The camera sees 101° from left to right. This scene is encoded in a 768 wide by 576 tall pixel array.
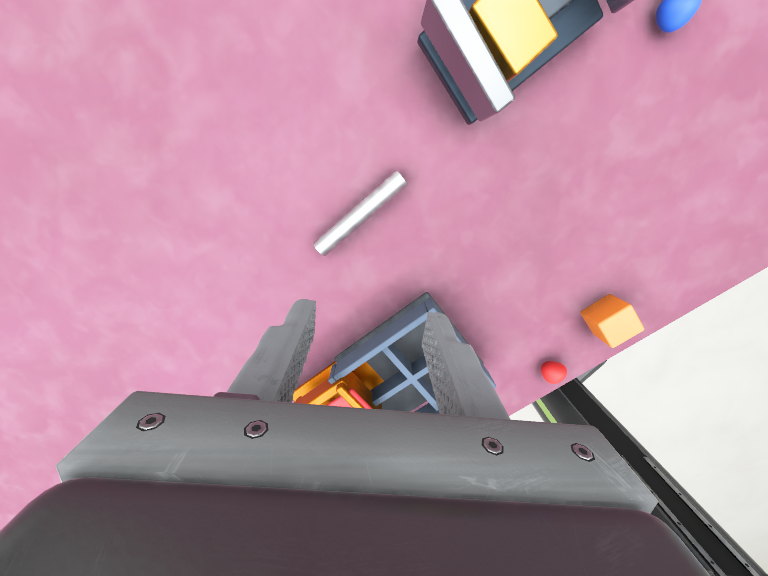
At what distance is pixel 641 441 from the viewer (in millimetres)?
1586

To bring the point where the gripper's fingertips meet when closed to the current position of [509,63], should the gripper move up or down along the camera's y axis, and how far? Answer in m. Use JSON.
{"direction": "up", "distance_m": 0.192}

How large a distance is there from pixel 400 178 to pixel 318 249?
11.6 cm

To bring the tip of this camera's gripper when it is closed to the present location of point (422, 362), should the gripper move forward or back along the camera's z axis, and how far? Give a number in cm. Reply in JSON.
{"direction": "forward", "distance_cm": 21.7}

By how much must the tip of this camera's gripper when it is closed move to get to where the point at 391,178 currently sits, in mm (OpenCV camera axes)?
(15, -131, 162)

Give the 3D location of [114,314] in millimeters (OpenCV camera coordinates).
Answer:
(-336, 33, 391)

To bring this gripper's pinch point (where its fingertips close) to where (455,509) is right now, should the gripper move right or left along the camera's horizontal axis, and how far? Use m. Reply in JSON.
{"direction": "right", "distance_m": 0.019}

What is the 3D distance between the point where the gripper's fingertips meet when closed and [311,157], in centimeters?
24.1

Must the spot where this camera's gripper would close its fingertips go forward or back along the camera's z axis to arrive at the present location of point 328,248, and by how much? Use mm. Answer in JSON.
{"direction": "forward", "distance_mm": 185}

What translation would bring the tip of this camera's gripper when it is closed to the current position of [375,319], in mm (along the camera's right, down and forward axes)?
(-4, 22, 235)

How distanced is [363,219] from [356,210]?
0.01 metres

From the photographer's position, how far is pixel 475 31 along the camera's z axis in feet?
0.74

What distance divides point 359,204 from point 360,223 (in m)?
0.02

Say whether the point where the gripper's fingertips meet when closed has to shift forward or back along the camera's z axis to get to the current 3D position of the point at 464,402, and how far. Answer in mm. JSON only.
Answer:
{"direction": "back", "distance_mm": 63}

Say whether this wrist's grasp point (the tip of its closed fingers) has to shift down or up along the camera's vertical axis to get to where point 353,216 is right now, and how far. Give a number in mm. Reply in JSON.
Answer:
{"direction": "up", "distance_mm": 95}

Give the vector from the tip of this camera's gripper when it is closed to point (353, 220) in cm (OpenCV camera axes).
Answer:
(-2.6, -9.0, 17.3)

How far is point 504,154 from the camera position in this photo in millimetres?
334

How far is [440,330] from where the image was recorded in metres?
0.14

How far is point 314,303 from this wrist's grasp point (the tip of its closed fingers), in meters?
0.03

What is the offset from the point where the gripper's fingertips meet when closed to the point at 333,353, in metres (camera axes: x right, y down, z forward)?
(-0.060, 0.068, 0.251)
